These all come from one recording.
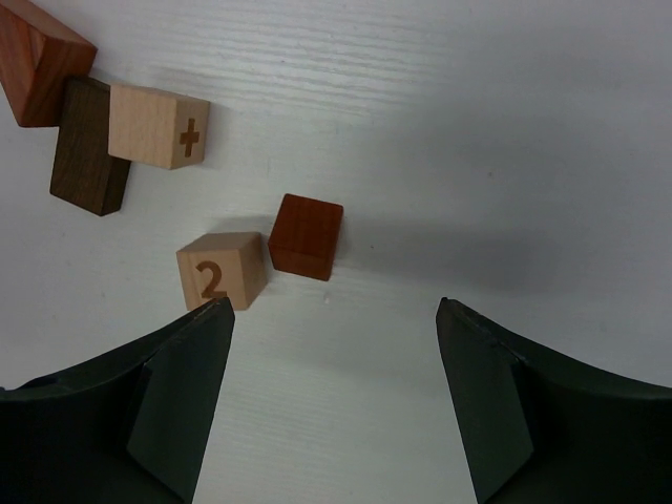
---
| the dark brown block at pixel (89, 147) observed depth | 19 centimeters. |
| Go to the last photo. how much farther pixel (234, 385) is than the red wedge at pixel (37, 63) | 7 centimeters. |
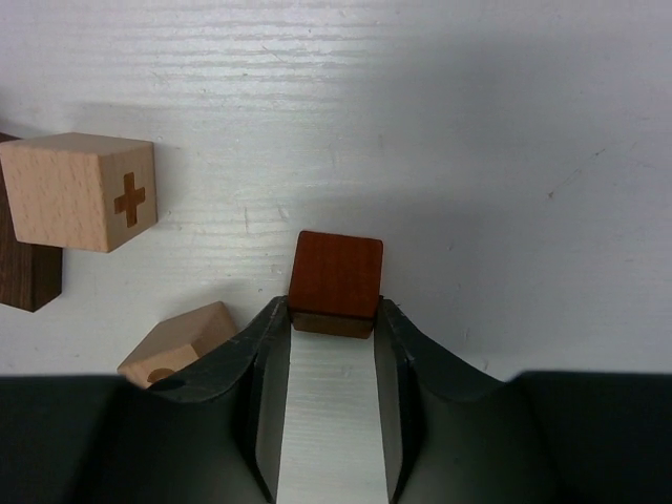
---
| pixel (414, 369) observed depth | 8 centimeters. |
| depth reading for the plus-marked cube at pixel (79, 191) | 12 centimeters. |
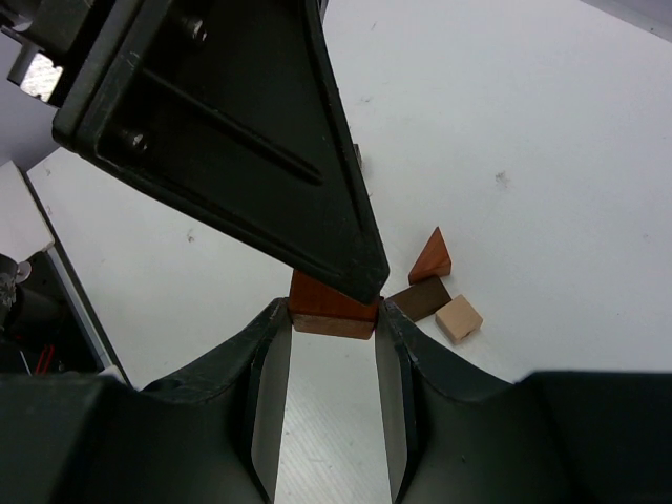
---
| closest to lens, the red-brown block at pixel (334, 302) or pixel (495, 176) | The red-brown block at pixel (334, 302). |
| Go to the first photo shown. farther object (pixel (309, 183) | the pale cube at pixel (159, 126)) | Pixel (309, 183). |
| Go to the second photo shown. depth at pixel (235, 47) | 13 centimeters. |
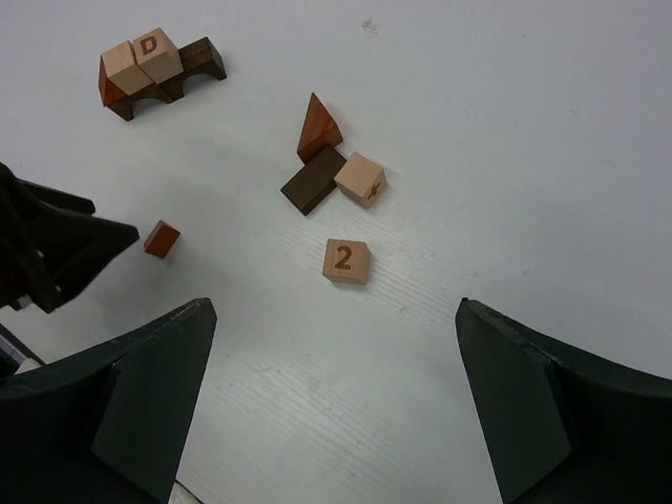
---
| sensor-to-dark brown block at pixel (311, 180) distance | 36 centimeters. |
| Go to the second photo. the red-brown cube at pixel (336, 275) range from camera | 14 centimeters. |
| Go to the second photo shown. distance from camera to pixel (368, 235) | 14 centimeters. |
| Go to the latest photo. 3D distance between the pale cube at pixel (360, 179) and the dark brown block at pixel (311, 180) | 5 centimeters. |
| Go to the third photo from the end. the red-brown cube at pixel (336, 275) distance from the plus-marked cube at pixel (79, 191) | 8 centimeters. |
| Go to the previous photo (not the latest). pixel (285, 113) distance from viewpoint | 11 centimeters. |
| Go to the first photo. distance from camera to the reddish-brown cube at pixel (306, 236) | 19 centimeters. |
